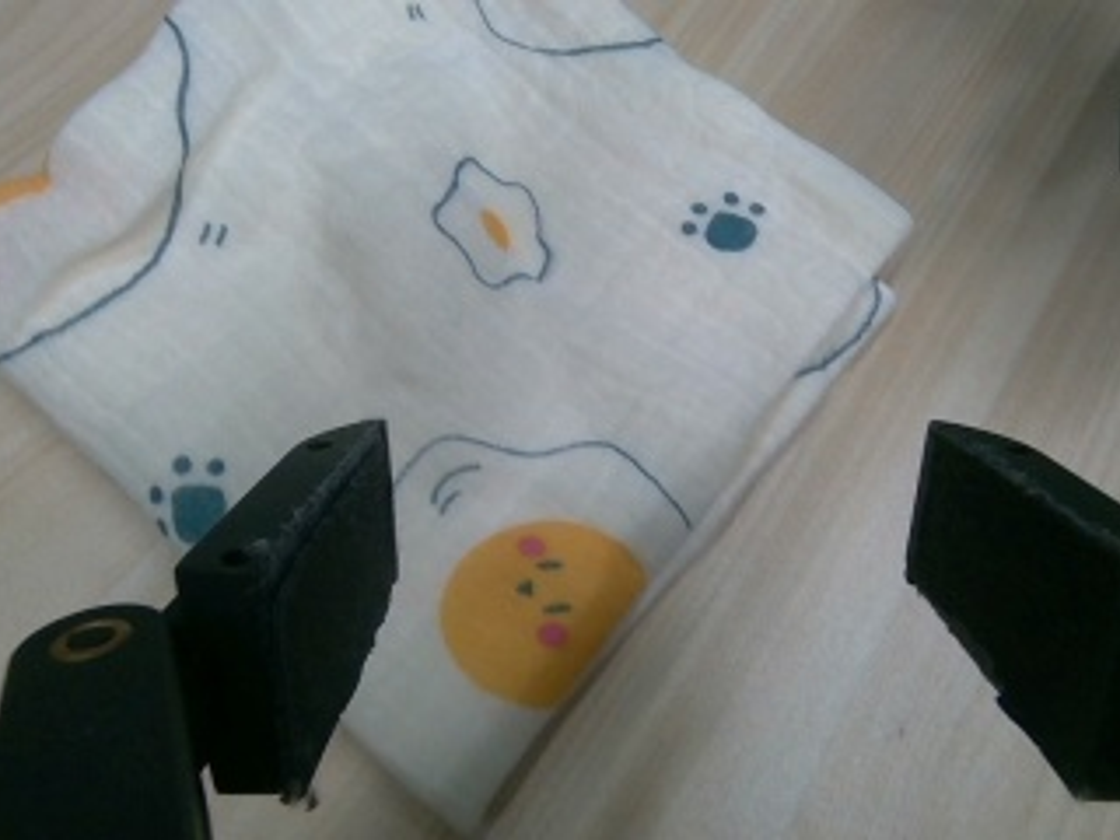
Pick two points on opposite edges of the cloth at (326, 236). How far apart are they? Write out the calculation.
Real span ≈ 14.6 cm
Edge pixels: (122, 73), (704, 538)
Span in the image = √((704 − 122)² + (538 − 73)²) = 745 px
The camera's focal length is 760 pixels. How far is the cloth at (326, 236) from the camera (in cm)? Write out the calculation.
Distance from the camera = focal length × real span / span in the image = 760 × 14.6 / 745 = 14.9 cm
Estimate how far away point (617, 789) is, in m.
0.135
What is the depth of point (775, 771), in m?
0.140
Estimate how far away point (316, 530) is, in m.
0.075
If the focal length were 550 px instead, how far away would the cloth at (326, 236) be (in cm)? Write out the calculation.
Distance from the camera = focal length × real span / span in the image = 550 × 14.6 / 745 = 10.8 cm
